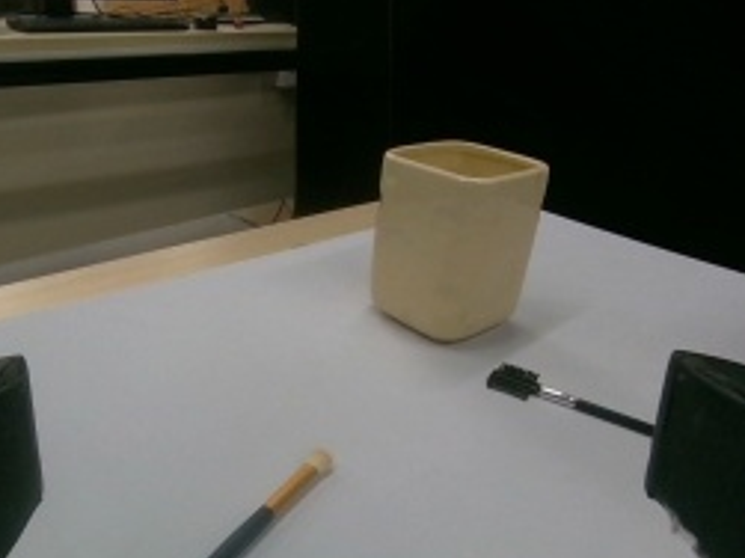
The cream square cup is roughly 10.0cm across.
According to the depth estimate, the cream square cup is 37.9cm from the camera.
